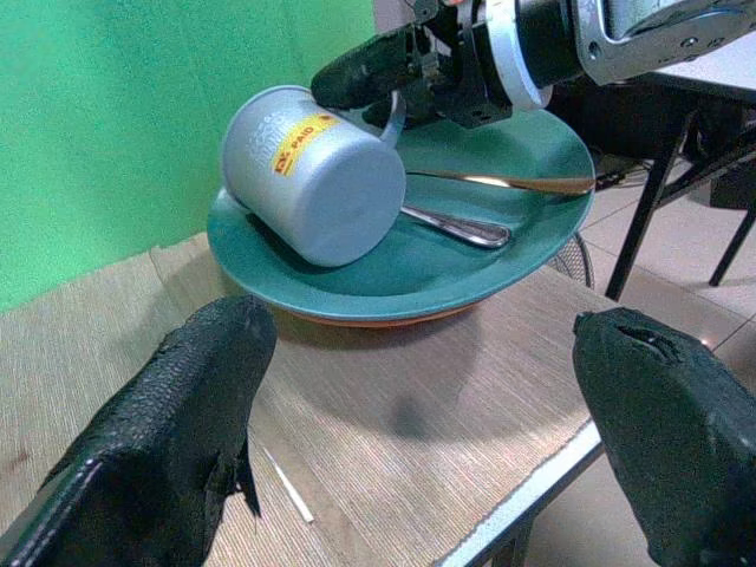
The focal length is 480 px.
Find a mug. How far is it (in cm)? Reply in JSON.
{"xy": [320, 176], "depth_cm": 22.8}
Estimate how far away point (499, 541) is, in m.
0.207
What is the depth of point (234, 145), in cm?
25.9
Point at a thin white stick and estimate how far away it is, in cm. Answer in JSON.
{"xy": [299, 502], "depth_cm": 21.7}
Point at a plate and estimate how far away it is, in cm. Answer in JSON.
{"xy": [521, 225], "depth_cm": 27.2}
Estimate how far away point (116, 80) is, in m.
0.321
